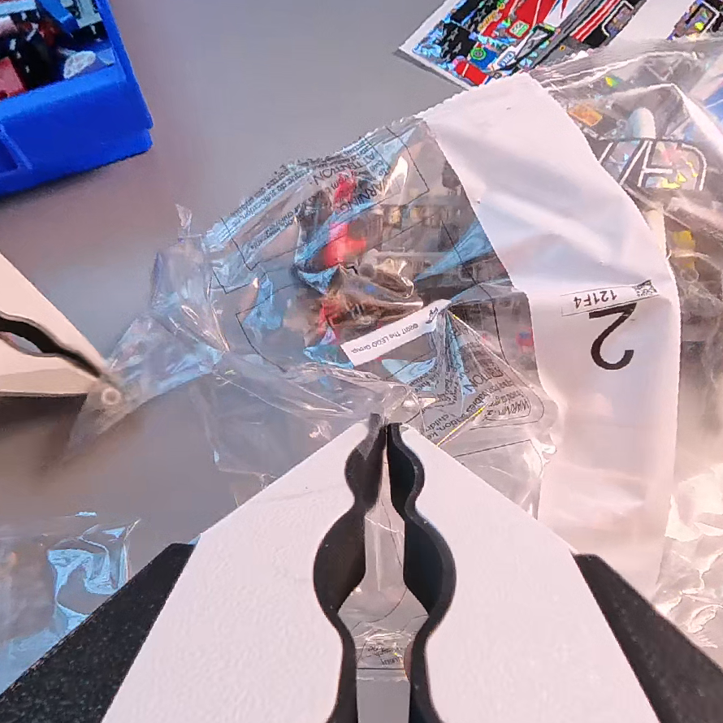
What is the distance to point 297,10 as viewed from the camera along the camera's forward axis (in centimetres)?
42.5

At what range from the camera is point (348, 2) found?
0.423 m

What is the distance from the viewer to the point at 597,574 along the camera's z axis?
0.086 metres

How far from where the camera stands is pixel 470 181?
20.0cm

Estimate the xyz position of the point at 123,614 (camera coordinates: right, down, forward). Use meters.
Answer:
(-0.030, 0.033, 0.081)

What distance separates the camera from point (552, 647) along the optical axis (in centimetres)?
7.3

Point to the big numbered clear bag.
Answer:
[579, 297]

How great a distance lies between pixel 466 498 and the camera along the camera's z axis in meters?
0.103

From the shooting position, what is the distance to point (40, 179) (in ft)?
1.197

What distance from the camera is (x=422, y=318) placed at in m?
0.183
